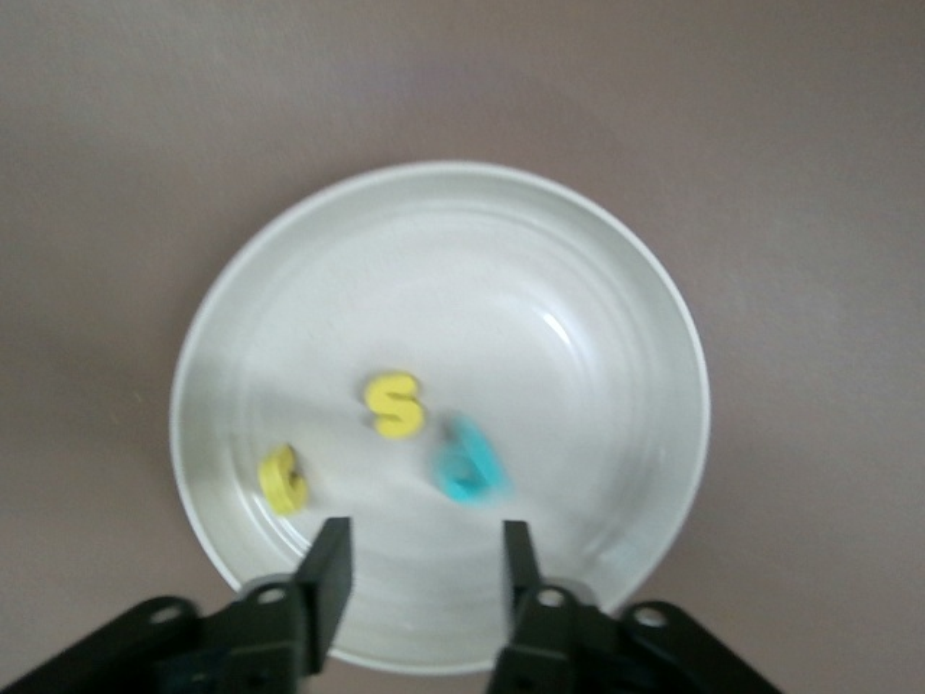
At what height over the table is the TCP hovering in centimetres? 7.1 cm
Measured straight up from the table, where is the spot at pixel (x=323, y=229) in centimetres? 1.8 cm
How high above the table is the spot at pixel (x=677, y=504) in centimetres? 2.0 cm
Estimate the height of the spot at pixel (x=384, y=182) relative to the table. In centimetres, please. 2.4 cm
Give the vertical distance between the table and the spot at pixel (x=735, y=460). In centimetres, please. 0.0 cm
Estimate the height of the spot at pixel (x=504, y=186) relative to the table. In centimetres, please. 2.2 cm
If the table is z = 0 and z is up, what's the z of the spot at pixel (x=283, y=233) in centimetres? 2.3 cm
